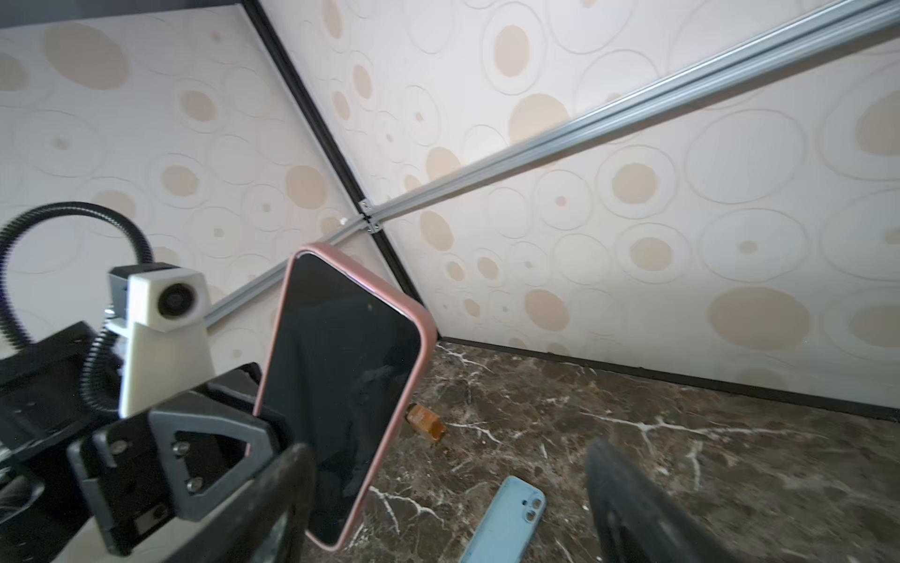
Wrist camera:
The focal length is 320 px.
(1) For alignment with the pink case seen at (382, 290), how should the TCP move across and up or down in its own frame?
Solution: It's 2.5 cm to the left and 2.7 cm up.
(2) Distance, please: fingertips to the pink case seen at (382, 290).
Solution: The gap is 6.1 cm.
